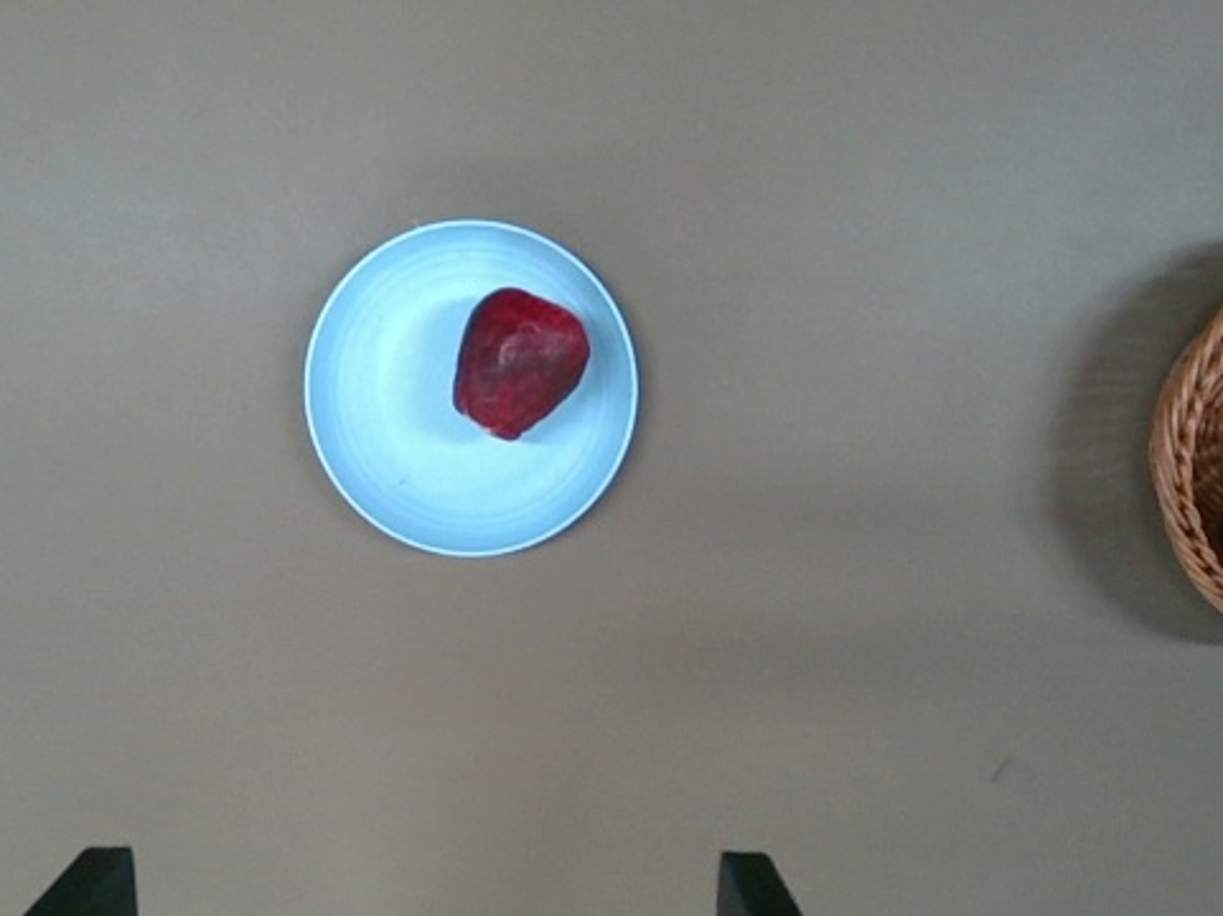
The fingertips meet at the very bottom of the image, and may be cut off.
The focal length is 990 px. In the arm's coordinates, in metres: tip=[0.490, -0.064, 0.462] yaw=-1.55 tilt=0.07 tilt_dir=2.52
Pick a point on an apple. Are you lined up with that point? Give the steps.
Apple: pixel (522, 354)
Spot straight below the gripper: (504, 530)
Gap right in the picture ≈ 0.014 m
Gap up in the picture ≈ 0.104 m
Picture right, in the arm's axes = (cos(yaw), sin(yaw)) = (cos(-1.55), sin(-1.55)) = (0.021, -1.000)
Picture up, in the arm's axes = (-sin(yaw), cos(yaw)) = (1.000, 0.021)
Move = gap right × picture right + gap up × picture up = 0.014 × (0.021, -1.000) + 0.104 × (1.000, 0.021) = (0.104, -0.012) m
Goal = tip + move = (0.490, -0.064) + (0.104, -0.012) = (0.594, -0.076) m
Length of the move = √(0.104² + (-0.012)²) = 0.105 m
Lined up (within 0.02 m)? 0.105 ≥ 0.02, so no
